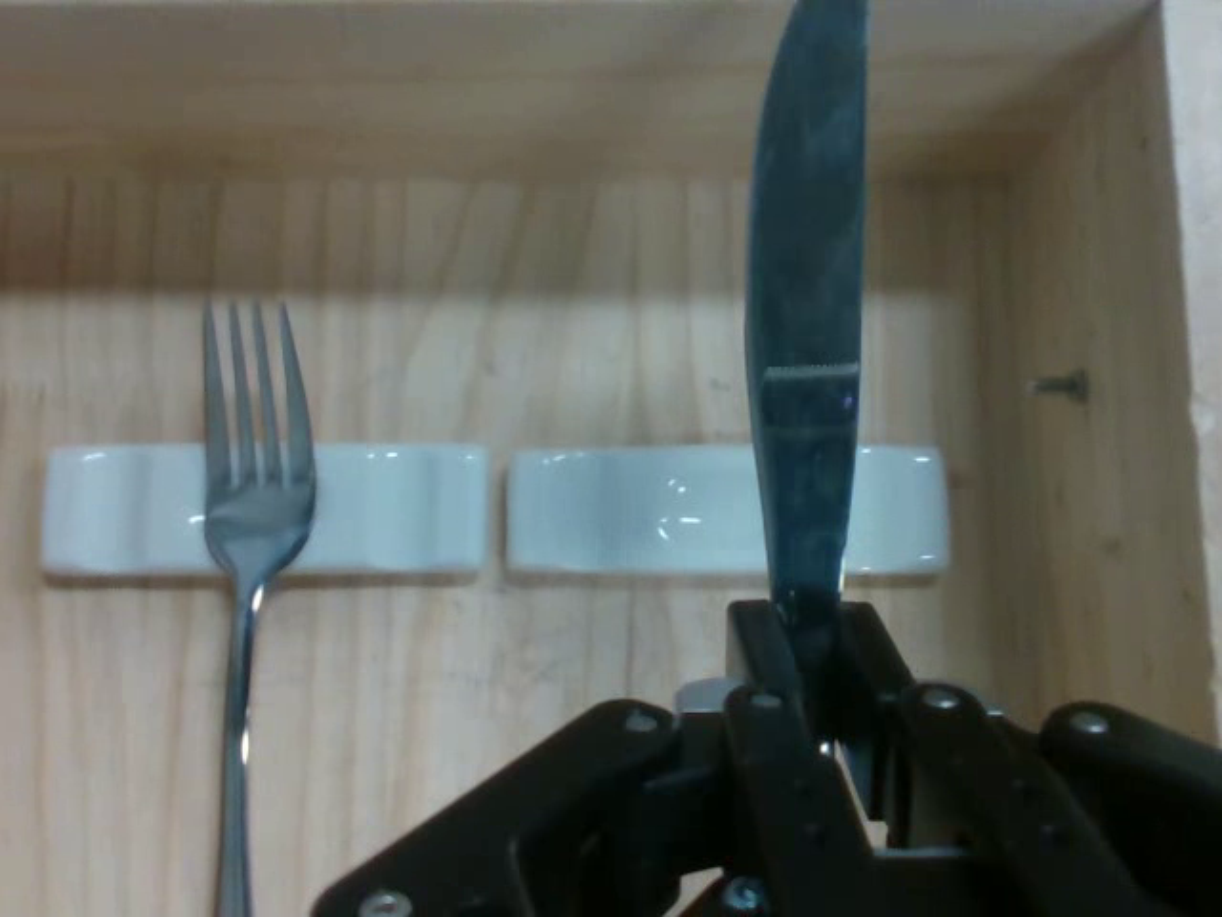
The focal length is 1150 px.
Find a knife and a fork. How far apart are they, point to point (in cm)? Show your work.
Knife: at (808, 182), depth ≈ 16.9 cm
Fork: at (256, 507), depth ≈ 29.5 cm
Gap across the image ≈ 13.0 cm
Depth gap = 29.5 − 16.9 = 12.6 cm
Straight-line distance = √(gap across the image² + depth gap²) = √(13.0² + 12.6²) = 18.1 cm
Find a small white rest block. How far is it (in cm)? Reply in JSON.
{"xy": [646, 511], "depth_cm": 29.6}
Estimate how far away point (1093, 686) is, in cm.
26.3
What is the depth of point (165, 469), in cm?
30.0
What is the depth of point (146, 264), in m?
0.320
